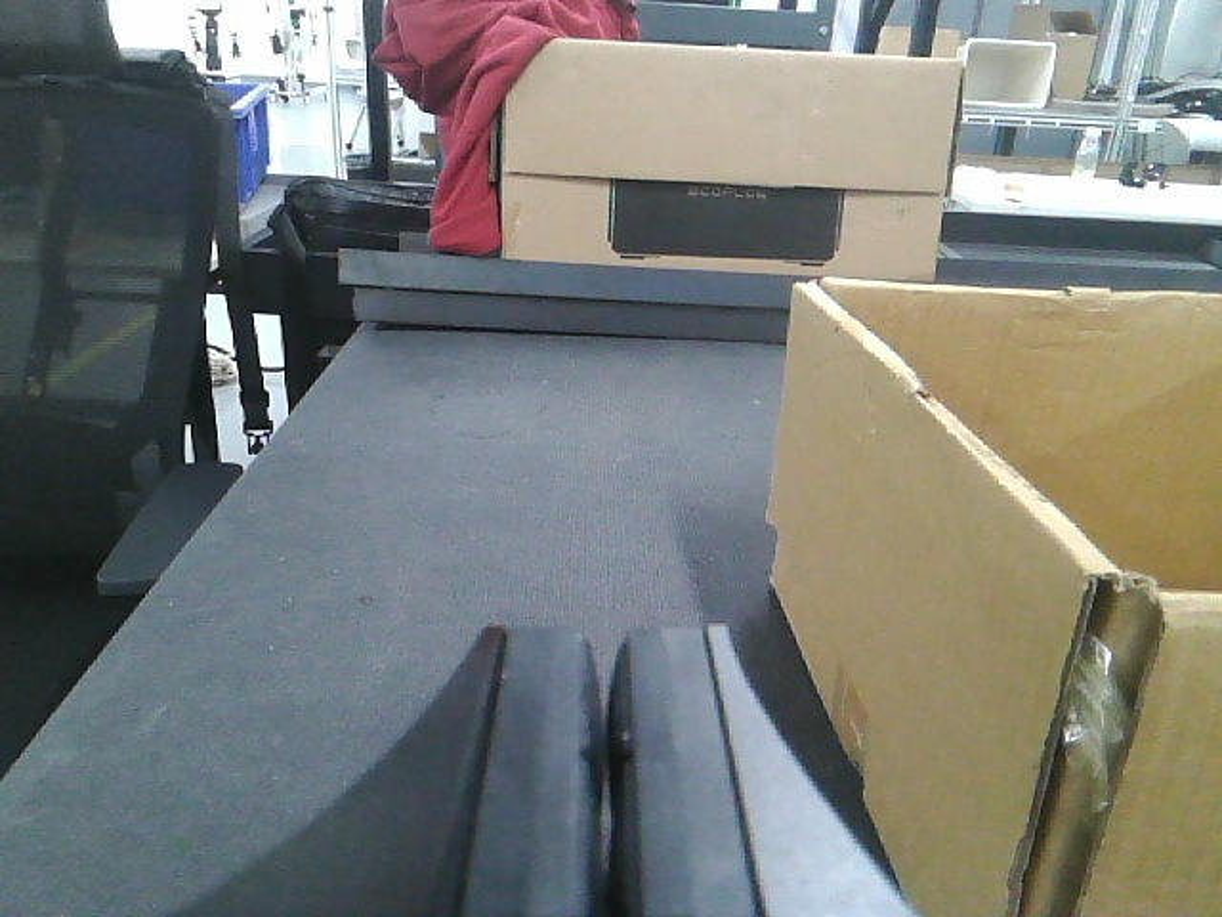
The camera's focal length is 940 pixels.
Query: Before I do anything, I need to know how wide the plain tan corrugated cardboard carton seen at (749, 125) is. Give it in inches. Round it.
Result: Approximately 8 inches.
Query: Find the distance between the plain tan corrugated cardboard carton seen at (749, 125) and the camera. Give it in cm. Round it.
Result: It's roughly 93 centimeters from the lens.
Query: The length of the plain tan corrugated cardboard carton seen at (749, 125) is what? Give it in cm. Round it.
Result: Maybe 45 centimeters.
